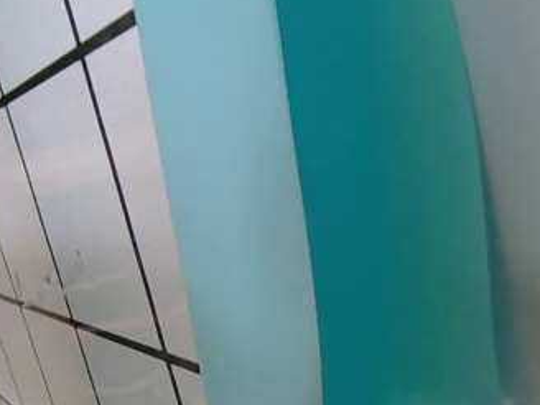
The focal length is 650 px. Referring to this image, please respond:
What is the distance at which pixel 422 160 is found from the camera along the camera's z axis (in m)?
0.088

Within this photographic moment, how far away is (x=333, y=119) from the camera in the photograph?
3.25 inches

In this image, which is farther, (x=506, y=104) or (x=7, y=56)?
(x=7, y=56)

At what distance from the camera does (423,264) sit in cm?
8.9

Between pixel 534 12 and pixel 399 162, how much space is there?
0.026 metres

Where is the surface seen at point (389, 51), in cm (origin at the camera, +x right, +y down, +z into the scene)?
(1.6, -2.0, 8.6)

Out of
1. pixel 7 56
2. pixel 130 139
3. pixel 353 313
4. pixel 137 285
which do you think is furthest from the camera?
pixel 7 56

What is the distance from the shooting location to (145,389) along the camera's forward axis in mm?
247

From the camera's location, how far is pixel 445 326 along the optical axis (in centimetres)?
9.2

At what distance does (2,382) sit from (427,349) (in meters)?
0.504

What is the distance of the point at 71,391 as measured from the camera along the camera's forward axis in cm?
34.4

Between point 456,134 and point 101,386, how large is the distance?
248mm

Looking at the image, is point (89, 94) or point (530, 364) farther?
point (89, 94)

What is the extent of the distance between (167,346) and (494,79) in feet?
0.516

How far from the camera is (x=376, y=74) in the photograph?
85 millimetres

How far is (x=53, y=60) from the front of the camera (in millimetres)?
230

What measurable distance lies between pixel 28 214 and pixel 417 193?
25.9cm

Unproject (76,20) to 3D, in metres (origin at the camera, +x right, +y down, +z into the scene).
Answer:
(-0.056, -0.053, 0.205)

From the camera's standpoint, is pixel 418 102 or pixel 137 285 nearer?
pixel 418 102

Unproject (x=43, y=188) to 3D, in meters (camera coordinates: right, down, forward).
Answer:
(-0.092, -0.005, 0.281)

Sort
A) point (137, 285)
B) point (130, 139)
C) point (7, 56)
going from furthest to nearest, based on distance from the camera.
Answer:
point (7, 56) > point (137, 285) > point (130, 139)

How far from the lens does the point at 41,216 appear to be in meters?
0.295

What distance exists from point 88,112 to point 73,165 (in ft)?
0.103
